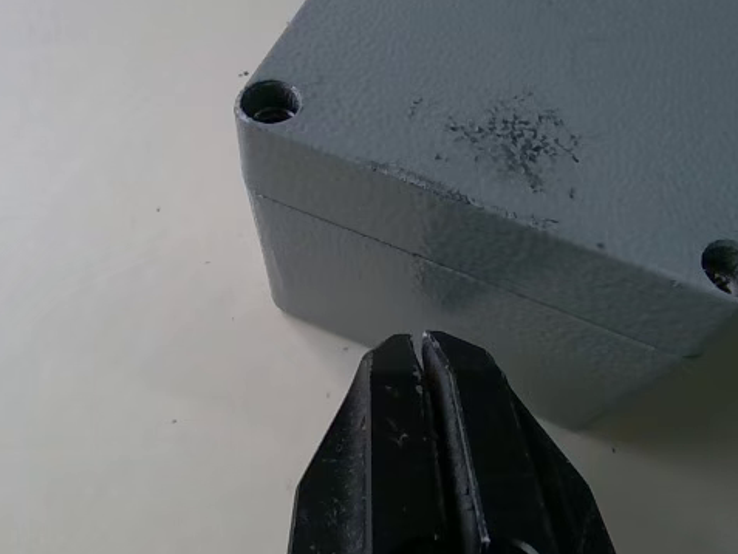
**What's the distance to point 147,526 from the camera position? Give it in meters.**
0.109

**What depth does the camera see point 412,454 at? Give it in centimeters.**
6.5

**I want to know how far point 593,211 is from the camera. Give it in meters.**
0.077

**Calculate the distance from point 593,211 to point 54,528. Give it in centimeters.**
10.6

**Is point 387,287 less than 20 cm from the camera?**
Yes.

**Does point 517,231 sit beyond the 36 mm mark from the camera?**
Yes.

